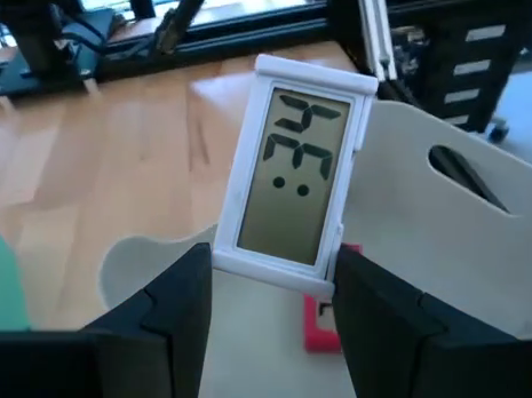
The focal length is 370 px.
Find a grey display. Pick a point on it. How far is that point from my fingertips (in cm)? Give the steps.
Where the fingertips would meet: pixel (268, 260), depth: about 11.0 cm
Grey display: pixel (283, 221), depth: about 10.1 cm
Forward = object depth - fingertip depth = 10.1 - 11.0 = -0.9 cm
Right of the fingertips: about 0.3 cm
Down from the fingertips: about -1.2 cm
Straight-line distance = sqrt(forward^2 + right^2 + down^2) = sqrt((-0.9)^2 + 0.3^2 + (-1.2)^2) = 1.5 cm
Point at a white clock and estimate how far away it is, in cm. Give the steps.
Pixel: (308, 108)
Opposite edges: (270, 282), (317, 65)
Size in the image = sqrt((317 - 270)^2 + (282 - 65)^2) = 222 px
Physical size: about 6.0 cm
Distance from the camera = focal length * physical size / size in the image = 370 * 6.0 / 222 = 10.0 cm
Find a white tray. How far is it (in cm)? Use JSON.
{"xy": [507, 264], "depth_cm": 20.6}
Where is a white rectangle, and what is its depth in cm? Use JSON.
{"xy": [455, 96], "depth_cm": 50.8}
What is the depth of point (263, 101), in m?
0.105
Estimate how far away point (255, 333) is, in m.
0.217
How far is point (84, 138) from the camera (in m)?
0.382
